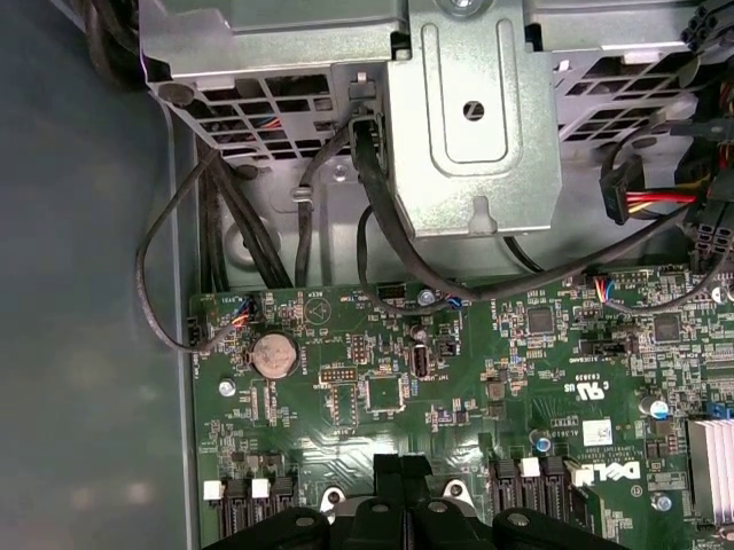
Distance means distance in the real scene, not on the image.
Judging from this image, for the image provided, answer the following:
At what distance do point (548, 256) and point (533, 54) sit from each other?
0.372ft

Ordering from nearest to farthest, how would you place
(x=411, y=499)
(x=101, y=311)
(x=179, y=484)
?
(x=411, y=499) < (x=101, y=311) < (x=179, y=484)

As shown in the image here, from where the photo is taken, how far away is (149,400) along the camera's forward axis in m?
0.176

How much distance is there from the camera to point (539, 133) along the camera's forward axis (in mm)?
129

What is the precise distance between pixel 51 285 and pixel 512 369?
180 millimetres

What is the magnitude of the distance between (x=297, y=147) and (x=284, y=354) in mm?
93

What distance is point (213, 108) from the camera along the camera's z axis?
0.520 ft

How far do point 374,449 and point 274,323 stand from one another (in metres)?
0.074

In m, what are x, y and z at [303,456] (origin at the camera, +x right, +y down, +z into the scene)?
(-0.029, 0.080, 0.207)

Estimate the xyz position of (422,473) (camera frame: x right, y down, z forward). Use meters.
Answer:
(0.016, 0.057, 0.133)

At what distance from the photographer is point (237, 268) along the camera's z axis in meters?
0.228

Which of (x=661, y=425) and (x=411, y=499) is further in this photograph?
(x=661, y=425)

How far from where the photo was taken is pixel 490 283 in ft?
0.684

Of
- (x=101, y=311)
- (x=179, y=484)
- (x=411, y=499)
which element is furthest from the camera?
(x=179, y=484)

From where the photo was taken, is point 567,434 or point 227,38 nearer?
point 227,38

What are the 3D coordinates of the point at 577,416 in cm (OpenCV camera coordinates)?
(9.6, 6.2, 20.6)

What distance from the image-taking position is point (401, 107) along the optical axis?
0.131 meters

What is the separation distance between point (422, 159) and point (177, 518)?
17.9 cm

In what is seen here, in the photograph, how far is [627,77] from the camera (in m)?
0.153

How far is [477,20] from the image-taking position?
13.1 cm

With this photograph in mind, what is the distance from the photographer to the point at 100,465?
0.467 feet

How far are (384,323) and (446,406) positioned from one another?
0.155 feet

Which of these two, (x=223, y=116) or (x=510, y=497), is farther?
(x=510, y=497)
